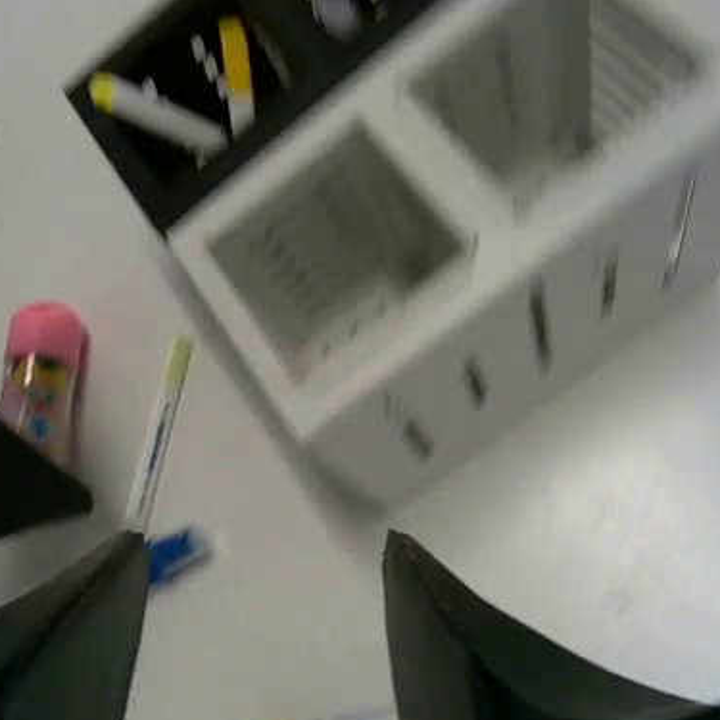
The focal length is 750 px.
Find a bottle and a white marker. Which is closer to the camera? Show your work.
Bottle: pixel (47, 342), depth ≈ 43.2 cm
White marker: pixel (114, 93), depth ≈ 33.1 cm
Depths: 33.1 < 43.2
Closer: white marker
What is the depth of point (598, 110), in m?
0.311
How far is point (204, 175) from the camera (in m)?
0.298
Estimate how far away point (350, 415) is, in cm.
25.8
